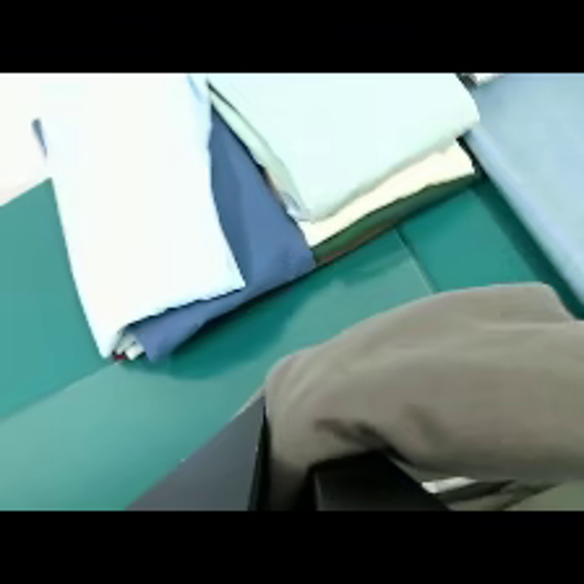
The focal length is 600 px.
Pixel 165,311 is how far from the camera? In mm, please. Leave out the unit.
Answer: 539
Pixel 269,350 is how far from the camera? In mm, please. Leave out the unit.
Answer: 556
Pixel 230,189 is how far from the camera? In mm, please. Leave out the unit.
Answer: 566
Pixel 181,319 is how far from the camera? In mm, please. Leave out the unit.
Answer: 536
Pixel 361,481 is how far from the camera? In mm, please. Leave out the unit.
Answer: 117
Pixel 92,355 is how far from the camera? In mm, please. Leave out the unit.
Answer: 600
